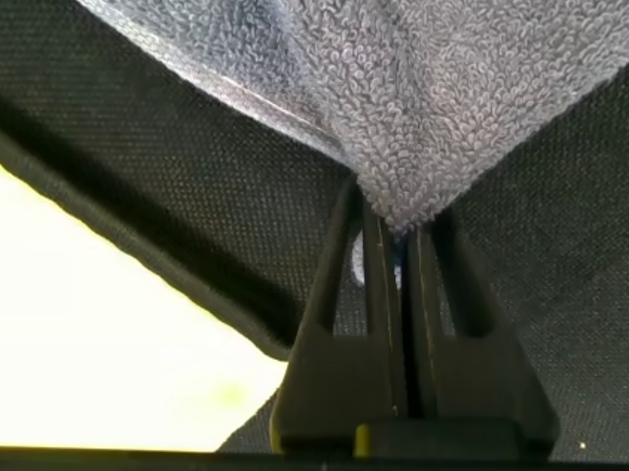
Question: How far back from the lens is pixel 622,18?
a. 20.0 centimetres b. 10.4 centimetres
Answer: b. 10.4 centimetres

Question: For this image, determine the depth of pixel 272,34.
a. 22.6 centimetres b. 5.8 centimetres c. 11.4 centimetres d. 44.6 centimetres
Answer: c. 11.4 centimetres

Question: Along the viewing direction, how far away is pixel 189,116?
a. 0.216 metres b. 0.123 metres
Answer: b. 0.123 metres

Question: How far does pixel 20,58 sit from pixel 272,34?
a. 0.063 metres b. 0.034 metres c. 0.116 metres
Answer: a. 0.063 metres

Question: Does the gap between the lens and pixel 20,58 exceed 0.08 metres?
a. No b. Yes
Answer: b. Yes

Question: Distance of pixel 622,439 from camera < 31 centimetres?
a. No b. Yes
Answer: b. Yes

